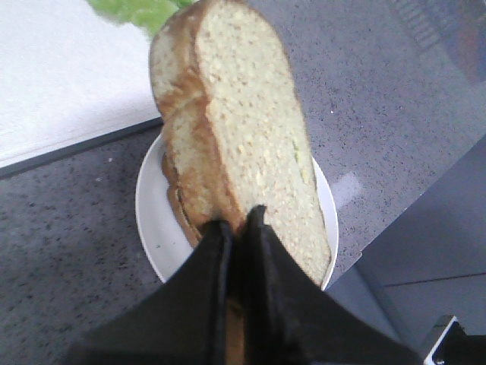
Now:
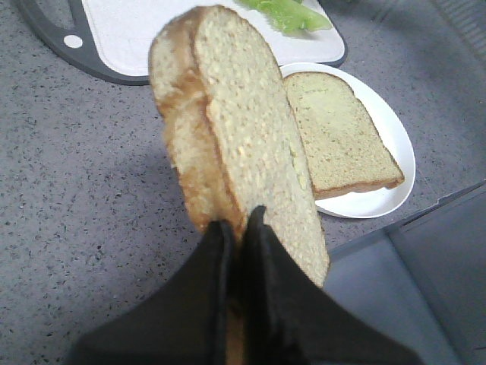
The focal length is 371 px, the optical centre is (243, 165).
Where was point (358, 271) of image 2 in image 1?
hidden
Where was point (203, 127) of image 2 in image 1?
moved
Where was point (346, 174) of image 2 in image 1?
hidden
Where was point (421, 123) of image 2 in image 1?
[340, 152]
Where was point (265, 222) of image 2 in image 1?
moved
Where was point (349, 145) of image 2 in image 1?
hidden
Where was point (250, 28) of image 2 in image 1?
moved
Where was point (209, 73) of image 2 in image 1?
moved
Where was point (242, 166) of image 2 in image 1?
moved
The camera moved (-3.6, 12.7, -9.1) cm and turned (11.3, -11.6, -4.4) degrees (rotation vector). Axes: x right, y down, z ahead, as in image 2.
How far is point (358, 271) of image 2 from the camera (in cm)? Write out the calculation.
In image 1: hidden, so can't triangulate
Estimated depth ≈ 130.0 cm
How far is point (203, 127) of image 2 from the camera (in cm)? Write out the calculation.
In image 1: it moved, so can't triangulate
Estimated depth ≈ 11.7 cm
